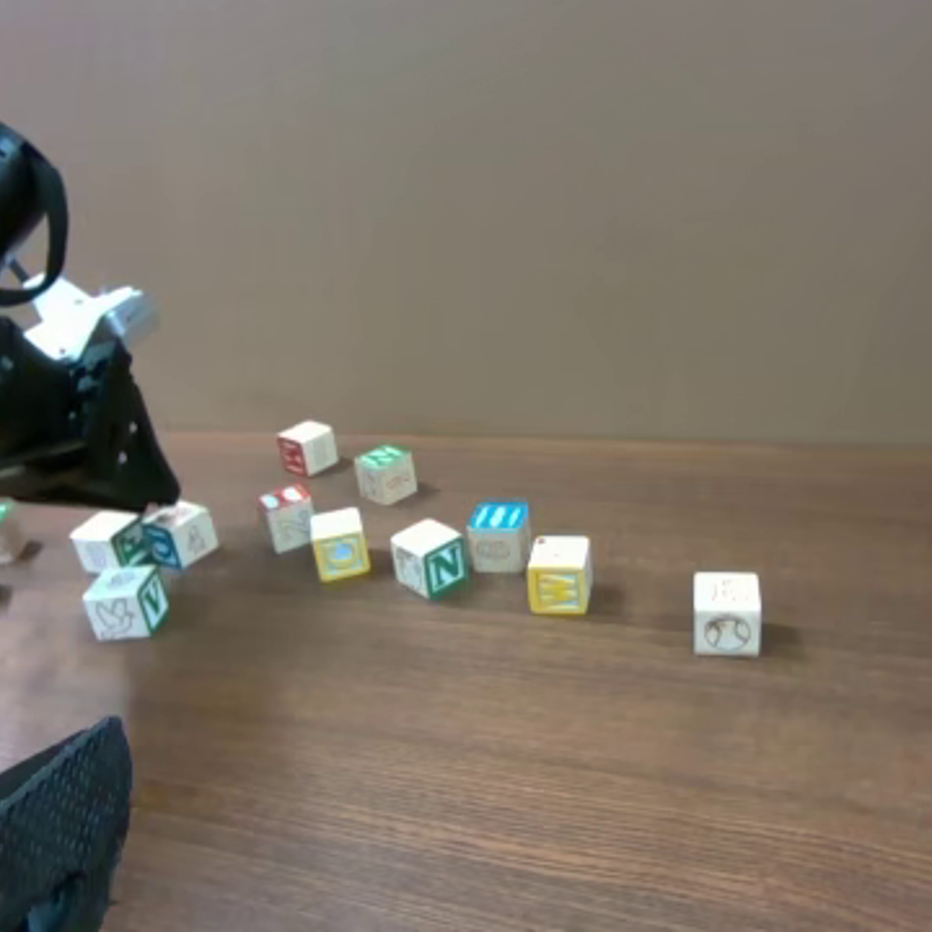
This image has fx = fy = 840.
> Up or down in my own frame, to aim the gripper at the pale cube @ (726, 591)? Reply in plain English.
In the gripper's own frame, the vertical direction toward the pale cube @ (726, 591) is down.
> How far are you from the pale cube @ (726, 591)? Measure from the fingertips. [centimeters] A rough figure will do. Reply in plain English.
The straight-line distance between the gripper tips and the pale cube @ (726, 591) is 32 cm.
